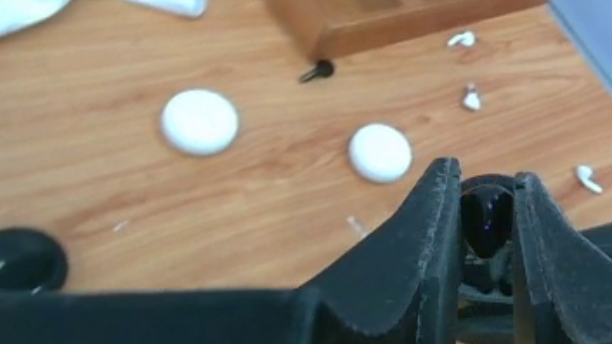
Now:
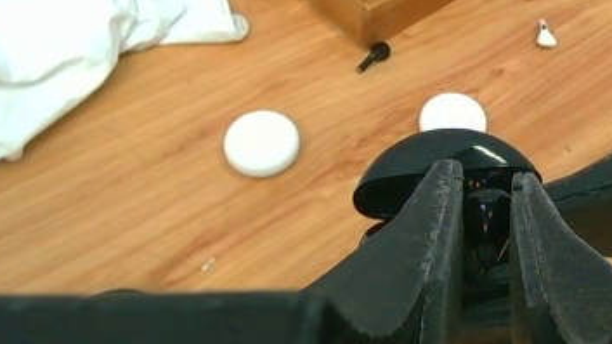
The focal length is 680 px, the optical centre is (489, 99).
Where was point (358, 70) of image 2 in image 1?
[300, 79]
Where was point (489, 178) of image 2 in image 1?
moved
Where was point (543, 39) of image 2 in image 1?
[469, 101]
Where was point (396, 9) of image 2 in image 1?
[350, 34]
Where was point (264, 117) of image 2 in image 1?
[208, 97]
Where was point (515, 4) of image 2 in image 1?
[449, 63]
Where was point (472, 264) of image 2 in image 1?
moved
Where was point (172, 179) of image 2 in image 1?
[99, 132]
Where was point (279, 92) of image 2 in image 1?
[222, 78]
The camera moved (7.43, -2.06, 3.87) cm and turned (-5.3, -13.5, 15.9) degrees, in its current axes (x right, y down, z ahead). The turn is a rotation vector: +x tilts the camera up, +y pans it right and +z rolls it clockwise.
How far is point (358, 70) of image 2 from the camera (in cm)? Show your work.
Match in image 1: (300, 79)
Lens distortion: small
Corrected for the turn = (300, 79) rotated by (5.3, 13.5, -15.9) degrees = (456, 47)
Disparity in x = 456 - 358 = 98 px
Pixels from centre = 456 - 489 = -33 px
Depth = (focal length * move right - pixels from centre * move ahead) / disparity = (680 * 7.43 - (-33) * 3.87) / 98 = (5052.4 - (-127.71)) / 98 = 5180.11 / 98 = 52.9 cm
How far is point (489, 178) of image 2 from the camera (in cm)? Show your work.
Match in image 1: it moved, so can't triangulate
Depth by eye ≈ 16.3 cm
